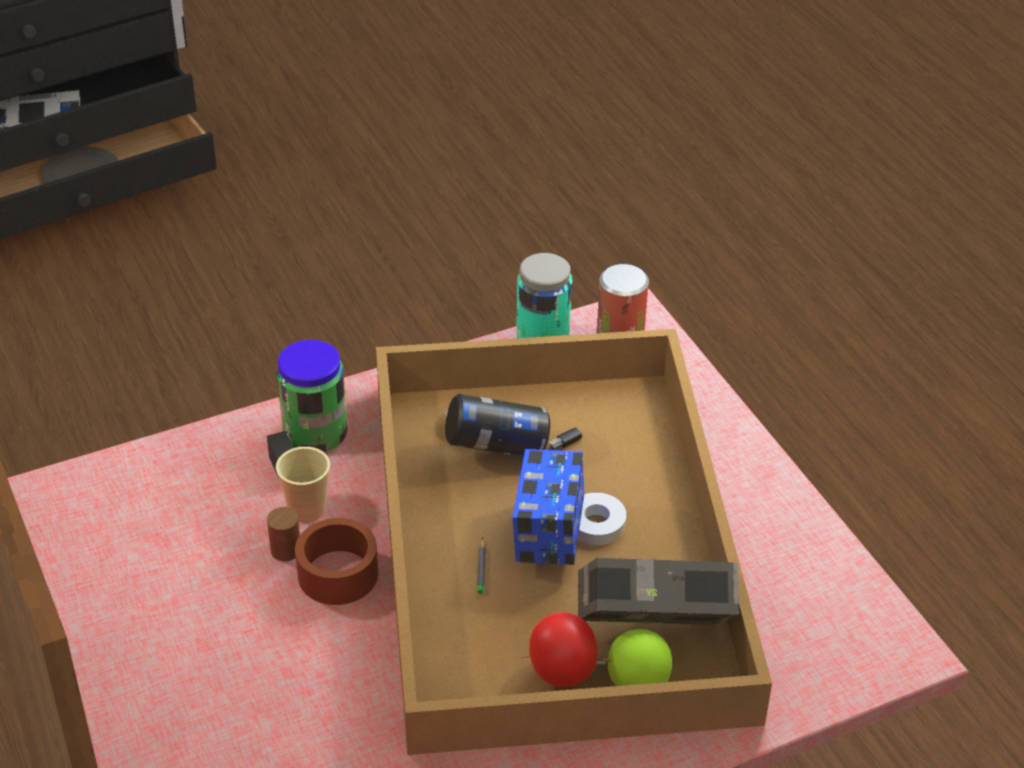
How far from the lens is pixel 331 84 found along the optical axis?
444.3cm

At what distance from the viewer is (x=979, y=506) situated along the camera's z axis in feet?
11.120

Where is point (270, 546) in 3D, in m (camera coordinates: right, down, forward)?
(-0.293, 0.197, 2.181)

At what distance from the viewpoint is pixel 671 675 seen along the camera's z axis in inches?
80.96

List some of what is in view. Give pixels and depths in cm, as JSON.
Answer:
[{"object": "can", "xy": [496, 425], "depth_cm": 225.5}, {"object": "pencil", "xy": [481, 568], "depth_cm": 216.5}]

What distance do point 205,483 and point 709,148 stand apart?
7.411ft

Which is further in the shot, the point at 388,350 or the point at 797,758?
the point at 797,758

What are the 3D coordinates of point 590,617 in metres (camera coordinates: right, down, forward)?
(0.090, 0.267, 2.054)

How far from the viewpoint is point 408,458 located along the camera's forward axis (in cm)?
231.4

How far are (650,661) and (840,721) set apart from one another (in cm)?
22.9

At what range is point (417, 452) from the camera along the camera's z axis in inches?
91.44

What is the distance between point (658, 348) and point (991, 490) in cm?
126.9

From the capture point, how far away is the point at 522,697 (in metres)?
1.940

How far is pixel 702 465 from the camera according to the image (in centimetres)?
220.8

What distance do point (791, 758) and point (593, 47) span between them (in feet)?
7.254

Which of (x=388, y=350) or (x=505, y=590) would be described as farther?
(x=388, y=350)

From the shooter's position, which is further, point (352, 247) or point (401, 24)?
point (401, 24)

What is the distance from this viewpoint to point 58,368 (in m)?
3.649
